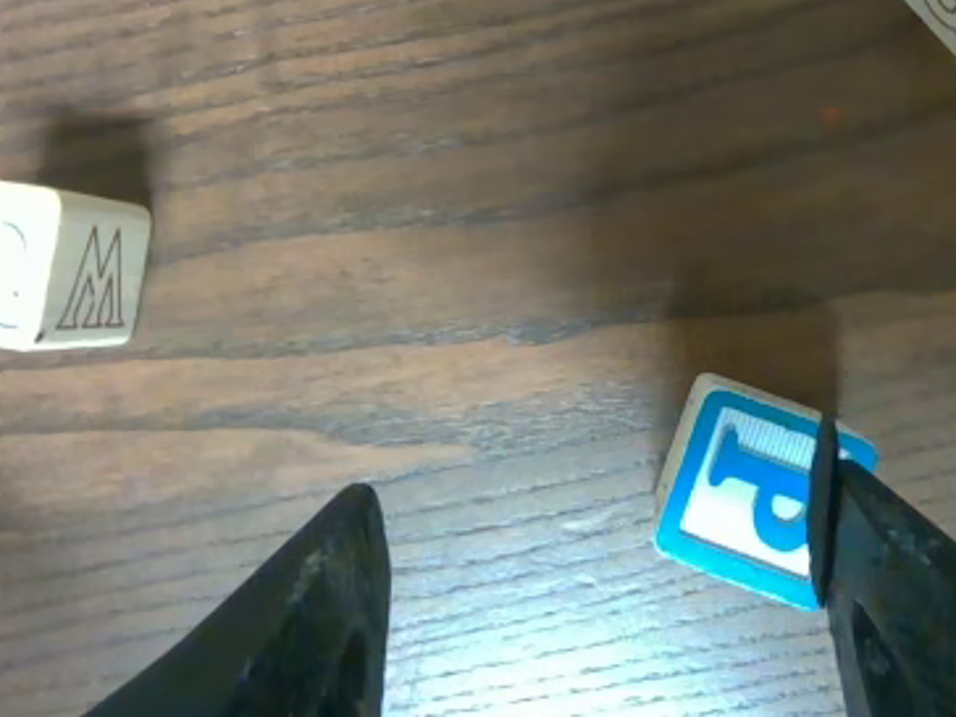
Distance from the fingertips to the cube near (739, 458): 5.2 centimetres.
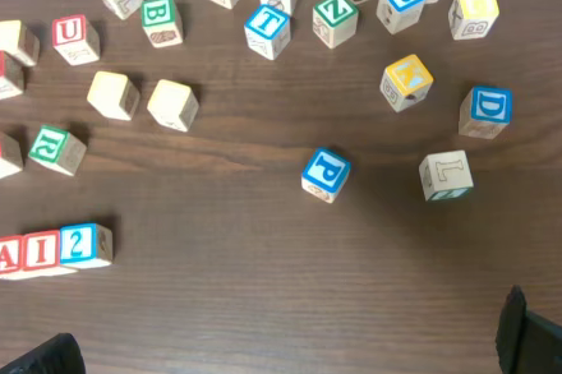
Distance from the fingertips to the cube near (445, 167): 26.5 centimetres.
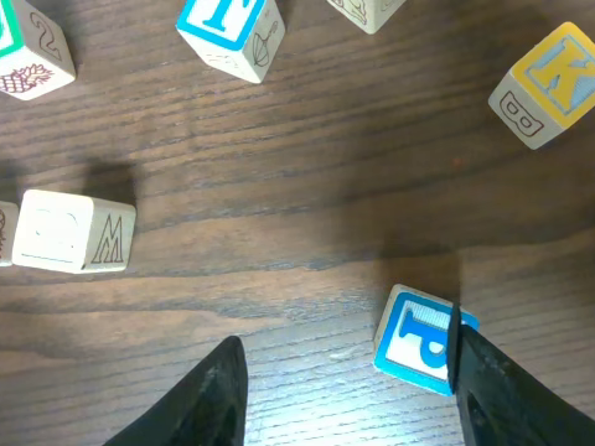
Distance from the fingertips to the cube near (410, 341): 5.2 centimetres.
